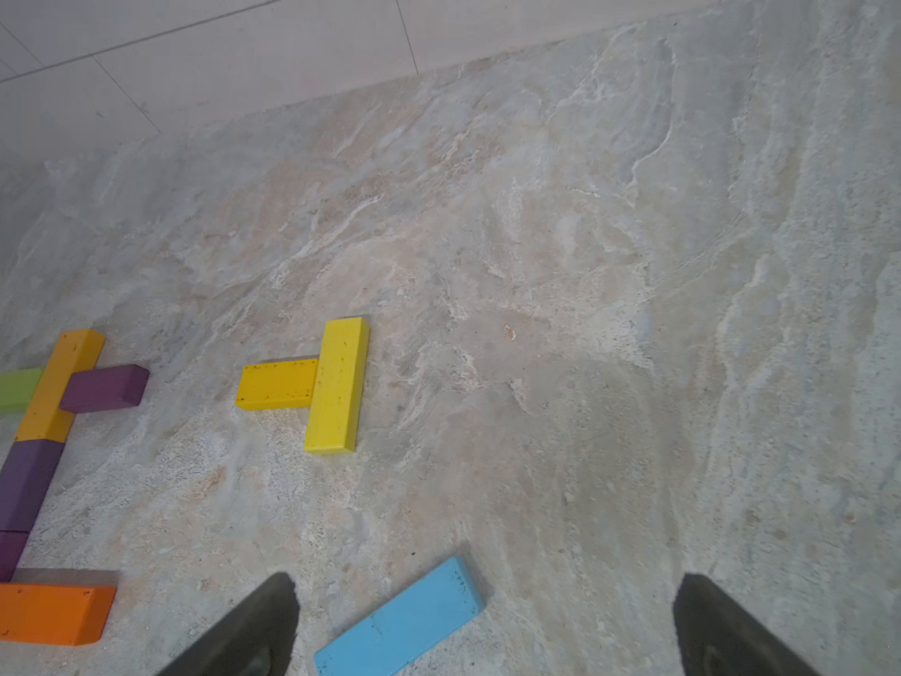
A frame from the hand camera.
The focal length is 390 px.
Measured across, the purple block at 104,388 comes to 3.4 centimeters.
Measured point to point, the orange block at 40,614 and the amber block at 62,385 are 16.4 centimeters apart.
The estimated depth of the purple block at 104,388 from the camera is 30.7 centimeters.
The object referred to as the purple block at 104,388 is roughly 6.6 centimeters long.
